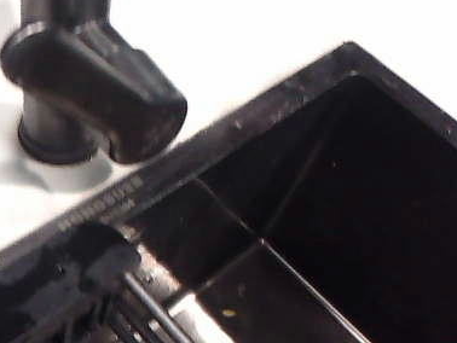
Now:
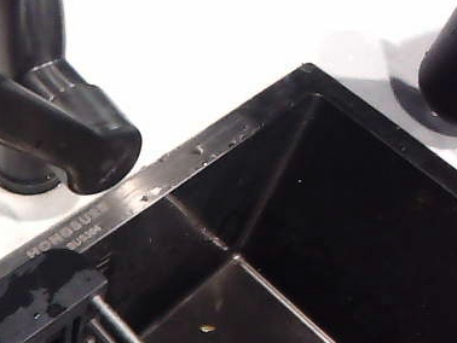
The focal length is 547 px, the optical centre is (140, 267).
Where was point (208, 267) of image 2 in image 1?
[233, 250]
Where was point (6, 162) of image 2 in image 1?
[39, 131]
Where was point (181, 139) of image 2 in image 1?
[219, 115]
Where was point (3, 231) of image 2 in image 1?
[33, 202]
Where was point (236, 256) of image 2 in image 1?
[262, 239]
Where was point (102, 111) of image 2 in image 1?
[148, 76]
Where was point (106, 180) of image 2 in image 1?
[148, 150]
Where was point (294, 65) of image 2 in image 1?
[336, 44]
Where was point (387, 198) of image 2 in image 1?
[427, 184]
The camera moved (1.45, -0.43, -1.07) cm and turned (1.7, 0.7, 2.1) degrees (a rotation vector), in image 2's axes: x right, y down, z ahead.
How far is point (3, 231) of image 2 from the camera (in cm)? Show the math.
In image 1: (33, 202)
Lens distortion: small
Without the rotation = (33, 202) rotated by (-1.7, -0.7, -2.1) degrees = (24, 222)
Disparity in x = 24 − 3 = 21 px
Pixels from centre = 24 − 140 = -116 px
Depth = (focal length × move right − pixels from centre × move ahead) / disparity = (547 × 1.45 − (-116) × (-1.07)) / 21 = (793.15 − 124.12) / 21 = 669.03 / 21 = 31.9 cm
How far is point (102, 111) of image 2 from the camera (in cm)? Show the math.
In image 1: (148, 76)
Lens distortion: small
Without the rotation = (148, 76) rotated by (-1.7, -0.7, -2.1) degrees = (135, 94)
Disparity in x = 135 − 102 = 33 px
Pixels from centre = 135 − 140 = -5 px
Depth = (focal length × move right − pixels from centre × move ahead) / disparity = (547 × 1.45 − (-5) × (-1.07)) / 33 = (793.15 − 5.35) / 33 = 787.8 / 33 = 23.9 cm
